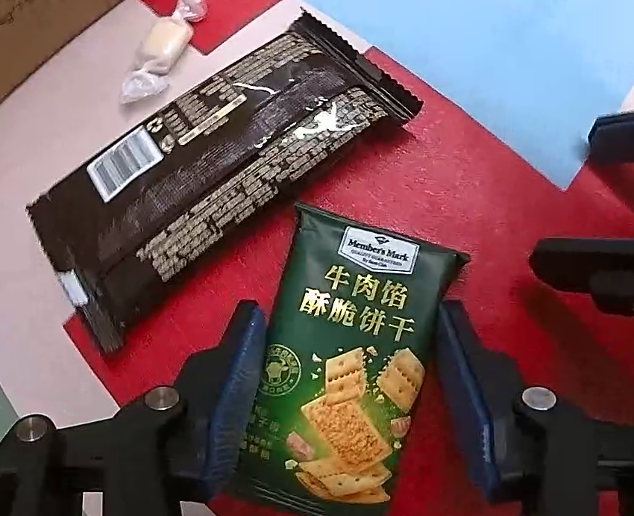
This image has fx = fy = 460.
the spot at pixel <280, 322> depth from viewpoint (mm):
123
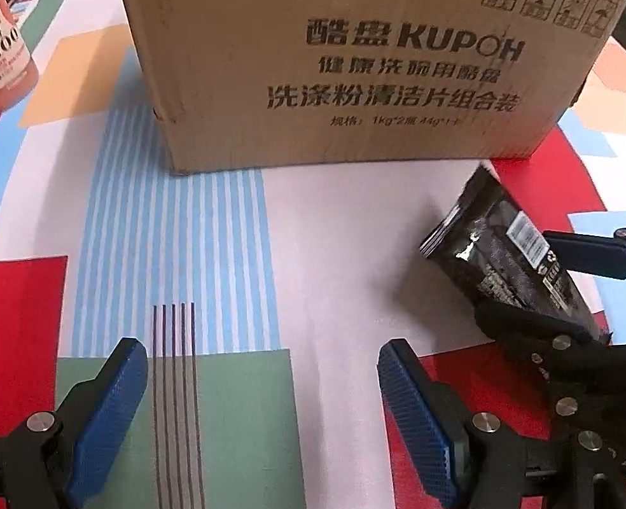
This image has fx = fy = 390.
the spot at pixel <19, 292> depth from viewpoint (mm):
164
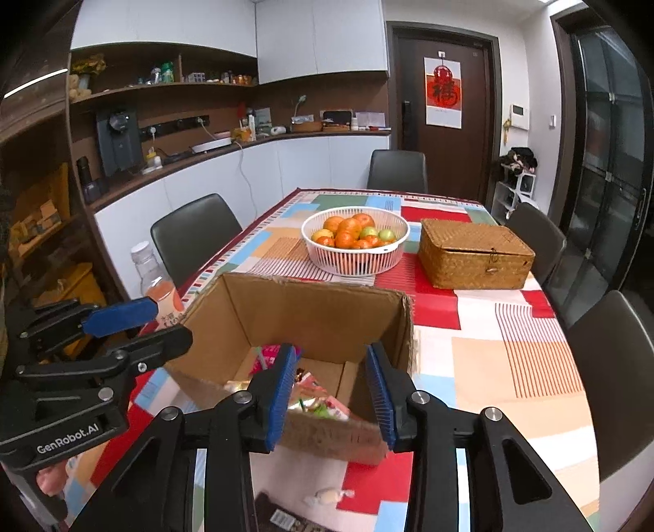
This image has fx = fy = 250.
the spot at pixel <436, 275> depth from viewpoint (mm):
486
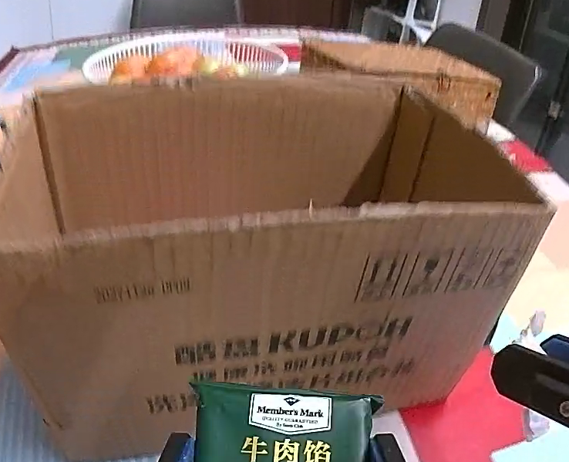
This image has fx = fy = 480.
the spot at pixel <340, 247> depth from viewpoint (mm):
163
